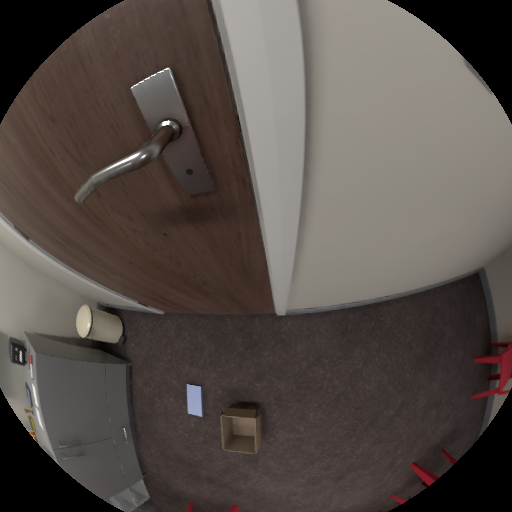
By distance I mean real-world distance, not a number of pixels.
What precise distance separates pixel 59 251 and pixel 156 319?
0.911 metres

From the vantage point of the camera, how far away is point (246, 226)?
26.7cm

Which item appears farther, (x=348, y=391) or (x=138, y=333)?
(x=138, y=333)

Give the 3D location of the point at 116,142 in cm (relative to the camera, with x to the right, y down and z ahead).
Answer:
(-15.2, -12.4, 11.6)

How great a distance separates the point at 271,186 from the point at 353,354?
3.526ft

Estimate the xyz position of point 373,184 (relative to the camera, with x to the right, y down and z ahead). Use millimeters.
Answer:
(155, -94, 178)

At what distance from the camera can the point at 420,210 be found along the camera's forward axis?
0.206 metres

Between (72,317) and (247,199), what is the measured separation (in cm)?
169.3

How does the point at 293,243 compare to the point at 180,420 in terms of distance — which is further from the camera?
the point at 180,420

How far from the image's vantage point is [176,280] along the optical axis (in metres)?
0.484

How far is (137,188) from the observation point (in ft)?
0.592

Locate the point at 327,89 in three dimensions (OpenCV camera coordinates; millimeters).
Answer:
(60, -140, 89)

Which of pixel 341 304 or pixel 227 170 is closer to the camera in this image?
pixel 227 170

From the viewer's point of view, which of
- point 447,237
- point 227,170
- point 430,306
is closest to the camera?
point 227,170

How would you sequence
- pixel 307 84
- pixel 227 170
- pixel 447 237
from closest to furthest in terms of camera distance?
pixel 307 84 → pixel 227 170 → pixel 447 237

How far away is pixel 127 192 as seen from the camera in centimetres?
18.3

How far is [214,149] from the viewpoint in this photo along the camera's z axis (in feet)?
0.491

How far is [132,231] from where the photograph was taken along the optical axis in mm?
261

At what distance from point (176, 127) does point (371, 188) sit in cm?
23.8

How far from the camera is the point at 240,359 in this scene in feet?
2.945

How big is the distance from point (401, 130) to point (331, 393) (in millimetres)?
1152

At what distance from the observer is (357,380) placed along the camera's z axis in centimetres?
72.1

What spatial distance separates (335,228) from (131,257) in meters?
0.449
